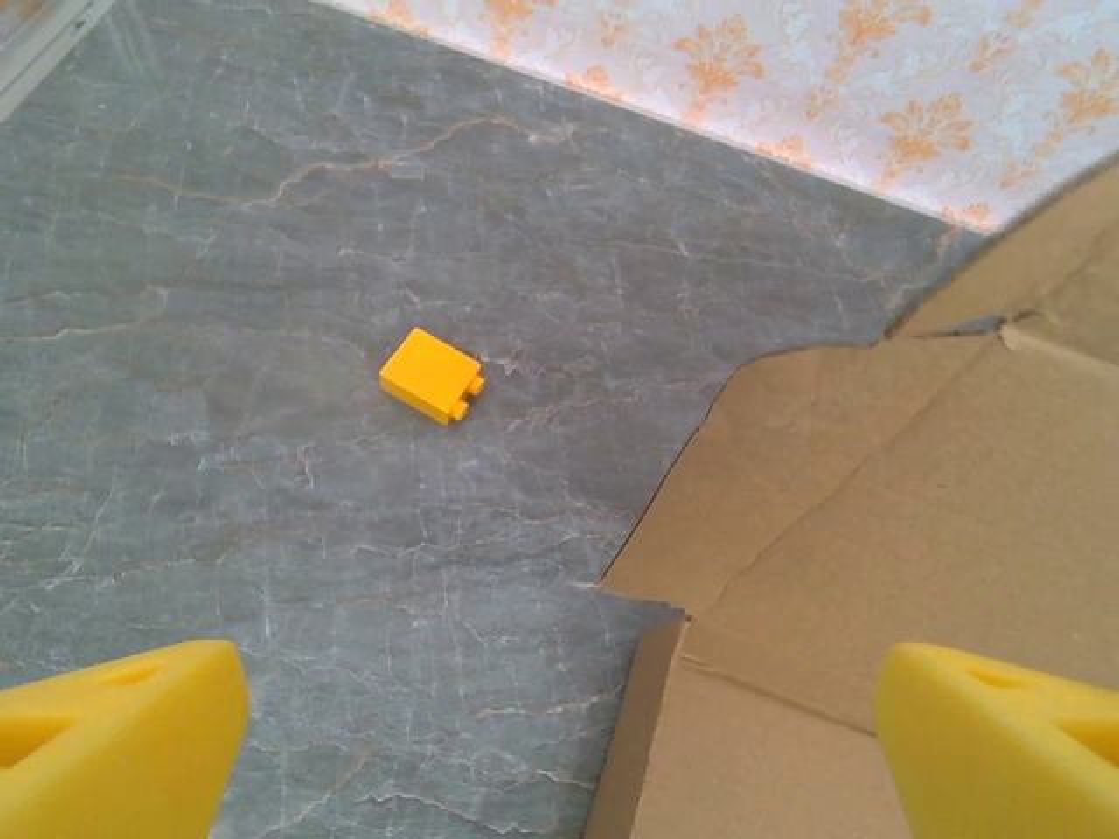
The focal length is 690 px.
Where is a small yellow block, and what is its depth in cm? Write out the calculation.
Position in the image: (432, 376)
Endpoints: (394, 354), (466, 396)
Span in pixels = sqrt((466 - 394)**2 + (396 - 354)**2) = 83 px
True span ~ 4.1 cm
Depth = focal length * true span / span in pixels = 690 * 4.1 / 83 = 34.1 cm
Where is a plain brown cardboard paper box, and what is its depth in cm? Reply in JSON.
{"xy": [743, 707], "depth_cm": 30.2}
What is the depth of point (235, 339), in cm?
33.5
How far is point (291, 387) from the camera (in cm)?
33.0
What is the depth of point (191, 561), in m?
0.289
